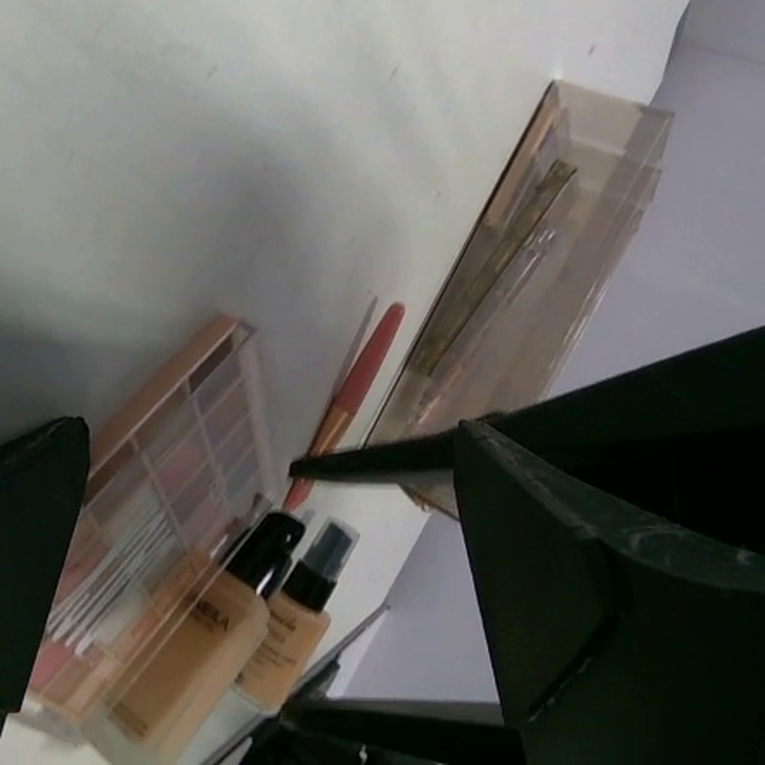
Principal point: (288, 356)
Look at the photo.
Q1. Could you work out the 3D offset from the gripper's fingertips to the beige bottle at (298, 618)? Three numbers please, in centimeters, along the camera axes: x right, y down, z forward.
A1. (1.0, 10.9, 17.5)

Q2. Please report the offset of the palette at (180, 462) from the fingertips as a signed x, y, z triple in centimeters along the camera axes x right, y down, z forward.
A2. (-2.5, 1.3, 4.2)

